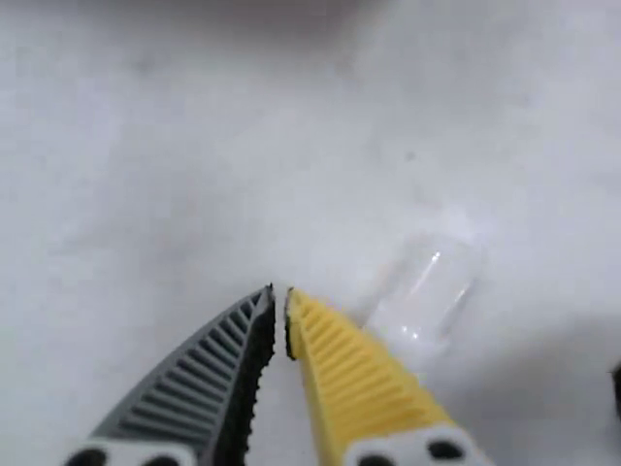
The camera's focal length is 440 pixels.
sensor-to-pixel (465, 212) distance - 13.6 cm
pixel (246, 221) camera depth - 14.8 cm
pixel (263, 126) camera distance - 13.5 cm
camera proximity pixel (215, 242) vs pixel (247, 90) - pixel (247, 90)
